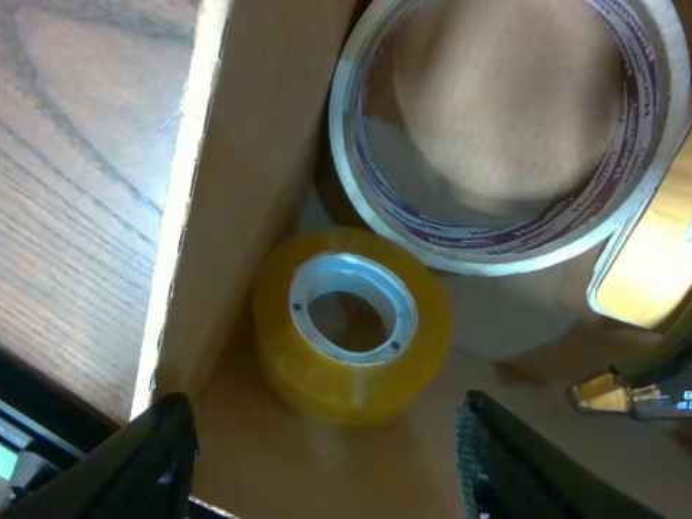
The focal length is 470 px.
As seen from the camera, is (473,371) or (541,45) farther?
(473,371)

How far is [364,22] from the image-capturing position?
132 millimetres

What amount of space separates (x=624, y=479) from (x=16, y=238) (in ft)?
0.83

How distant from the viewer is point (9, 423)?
232 millimetres

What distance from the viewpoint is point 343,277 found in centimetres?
13.9

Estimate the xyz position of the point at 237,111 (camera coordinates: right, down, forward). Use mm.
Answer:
(-18, -25, 78)

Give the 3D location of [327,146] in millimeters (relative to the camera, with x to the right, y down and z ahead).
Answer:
(-6, -38, 159)

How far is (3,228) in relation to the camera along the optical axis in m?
0.20

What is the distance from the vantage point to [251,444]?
0.356ft

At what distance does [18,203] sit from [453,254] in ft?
0.61

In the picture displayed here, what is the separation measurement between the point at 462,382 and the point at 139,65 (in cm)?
15.9

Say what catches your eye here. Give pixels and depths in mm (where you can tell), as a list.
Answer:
- yellow tape roll (355, 325): 152 mm
- larger clear tape roll (508, 129)

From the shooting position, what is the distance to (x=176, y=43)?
15.7 cm

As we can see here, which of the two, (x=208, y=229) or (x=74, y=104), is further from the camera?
(x=74, y=104)

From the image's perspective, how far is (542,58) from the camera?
0.14m

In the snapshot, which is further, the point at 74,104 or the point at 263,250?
the point at 74,104

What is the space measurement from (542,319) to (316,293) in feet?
0.28

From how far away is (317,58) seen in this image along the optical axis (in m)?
0.12
